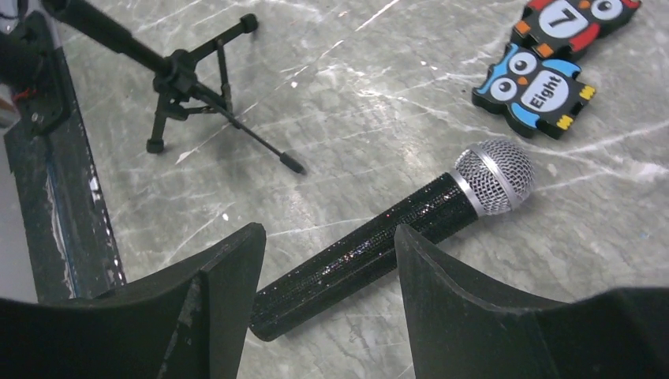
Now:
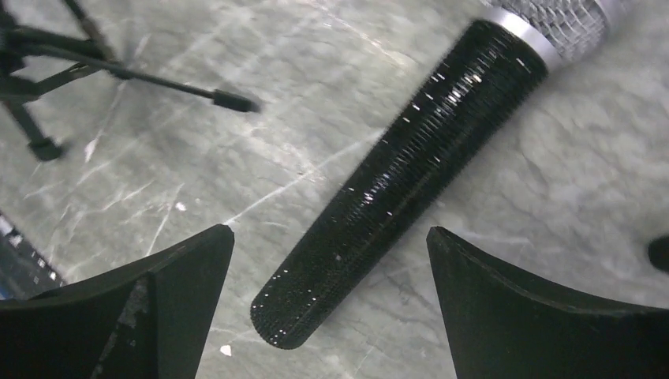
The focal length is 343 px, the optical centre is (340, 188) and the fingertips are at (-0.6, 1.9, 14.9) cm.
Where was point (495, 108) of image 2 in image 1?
[446, 225]
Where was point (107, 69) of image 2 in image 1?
[225, 116]
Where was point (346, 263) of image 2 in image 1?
[324, 288]
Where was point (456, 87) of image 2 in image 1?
[426, 204]
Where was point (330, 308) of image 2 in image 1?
[300, 320]
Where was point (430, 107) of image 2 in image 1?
[407, 211]
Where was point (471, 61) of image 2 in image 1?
[438, 194]
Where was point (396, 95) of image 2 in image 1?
[393, 198]
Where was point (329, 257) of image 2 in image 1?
[313, 280]
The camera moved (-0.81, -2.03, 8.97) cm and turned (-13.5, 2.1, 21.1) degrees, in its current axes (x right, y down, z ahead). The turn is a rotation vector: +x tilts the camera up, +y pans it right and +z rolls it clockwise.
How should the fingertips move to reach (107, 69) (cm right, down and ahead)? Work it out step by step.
Same point in image 1: (225, 116)
Lens distortion: small
Corrected for the turn = (225, 116) rotated by (13.5, -2.1, -21.1) degrees = (168, 80)
Shift in x = 168 − 107 = 61 px
Pixels from centre = 168 − 340 = -172 px
Depth = (focal length × move right − pixels from centre × move ahead) ÷ shift = (343 × (-0.81) − (-172) × 8.97) ÷ 61 = (-277.83 − (-1542.84)) ÷ 61 = 1265.01 ÷ 61 = 20.7 cm
Right of the camera = (x − centre x) × depth ÷ focal length = (107 − 340) × 20.7 ÷ 343 = -14.1 cm
Down from the camera = (y − centre y) × depth ÷ focal length = (69 − 188) × 20.7 ÷ 343 = -7.2 cm
From the fingertips = (right, down, depth) − fingertips = (-14.1, -7.2, 20.7) − (-0.6, 1.9, 14.9) = (-13.5, -9.1, 5.8) cm
Between the fingers? no
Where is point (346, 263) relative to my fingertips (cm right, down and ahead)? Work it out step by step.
Same point in image 1: (324, 288)
Lens distortion: small
Corrected for the turn = (324, 288) rotated by (13.5, -2.1, -21.1) degrees = (334, 208)
Shift in y = 208 − 263 = -55 px
Pixels from centre = 208 − 188 = 20 px
Depth = (focal length × move down − pixels from centre × move ahead) ÷ shift = (343 × (-2.03) − 20 × 8.97) ÷ (-55) = (-696.29 − 179.4) ÷ (-55) = -875.69 ÷ (-55) = 15.9 cm
Right of the camera = (x − centre x) × depth ÷ focal length = (346 − 340) × 15.9 ÷ 343 = 0.3 cm
Down from the camera = (y − centre y) × depth ÷ focal length = (263 − 188) × 15.9 ÷ 343 = 3.5 cm
From the fingertips = (right, down, depth) − fingertips = (0.3, 3.5, 15.9) − (-0.6, 1.9, 14.9) = (0.9, 1.6, 1.0) cm
Between the fingers? maybe
